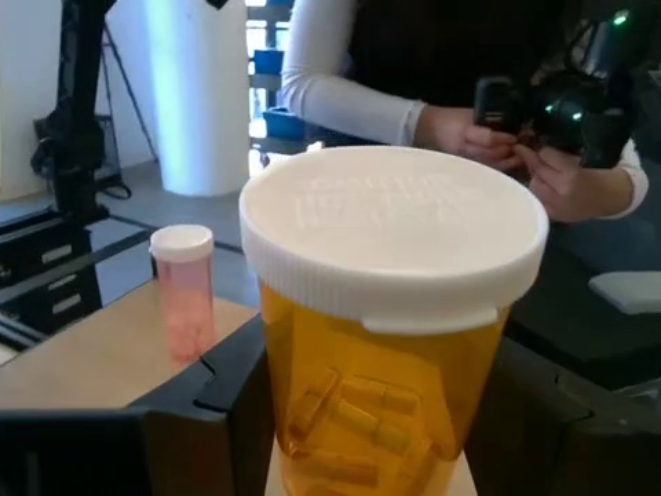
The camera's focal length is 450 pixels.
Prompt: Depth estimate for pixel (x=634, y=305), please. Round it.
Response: ~54cm

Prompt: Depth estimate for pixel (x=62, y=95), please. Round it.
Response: ~65cm

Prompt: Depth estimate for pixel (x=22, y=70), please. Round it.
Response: ~253cm

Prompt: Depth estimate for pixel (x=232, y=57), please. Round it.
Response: ~259cm

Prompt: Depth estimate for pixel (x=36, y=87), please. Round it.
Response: ~260cm

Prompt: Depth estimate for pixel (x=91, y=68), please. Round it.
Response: ~64cm

